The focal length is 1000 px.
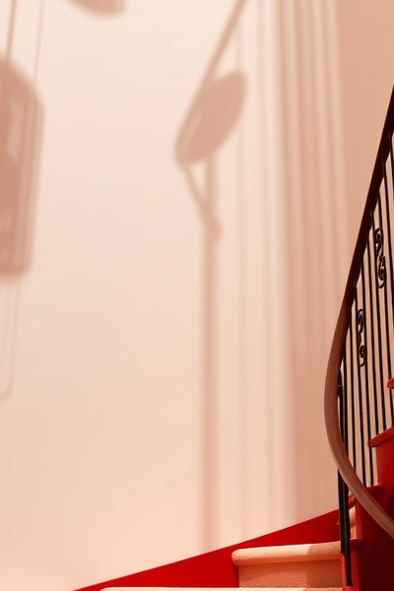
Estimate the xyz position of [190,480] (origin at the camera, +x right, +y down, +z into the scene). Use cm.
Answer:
(-2, 85, 480)

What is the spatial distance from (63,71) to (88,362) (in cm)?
147

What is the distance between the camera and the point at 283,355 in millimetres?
5165

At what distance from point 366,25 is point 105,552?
326cm

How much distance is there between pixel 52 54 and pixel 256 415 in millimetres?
2062

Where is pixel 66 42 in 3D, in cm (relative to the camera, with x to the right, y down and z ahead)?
(-66, -128, 505)

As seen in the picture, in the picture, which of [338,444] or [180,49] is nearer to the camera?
[338,444]

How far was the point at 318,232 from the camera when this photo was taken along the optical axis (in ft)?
17.7

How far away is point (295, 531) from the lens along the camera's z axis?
489 cm

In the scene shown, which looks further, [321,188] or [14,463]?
[321,188]

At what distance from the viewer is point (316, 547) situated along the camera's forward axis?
14.1 feet

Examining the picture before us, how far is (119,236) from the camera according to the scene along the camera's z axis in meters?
4.95

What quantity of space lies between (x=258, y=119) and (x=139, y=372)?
1572 millimetres

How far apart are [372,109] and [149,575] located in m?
2.80

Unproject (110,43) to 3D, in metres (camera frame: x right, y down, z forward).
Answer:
(-0.45, -1.30, 5.16)

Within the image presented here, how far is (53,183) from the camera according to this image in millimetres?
4850

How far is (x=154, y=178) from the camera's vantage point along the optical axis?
509cm

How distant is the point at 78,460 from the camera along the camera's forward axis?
4.59m

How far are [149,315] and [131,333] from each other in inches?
5.2

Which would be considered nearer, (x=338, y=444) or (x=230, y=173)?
(x=338, y=444)

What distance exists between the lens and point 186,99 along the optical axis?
5.28 meters
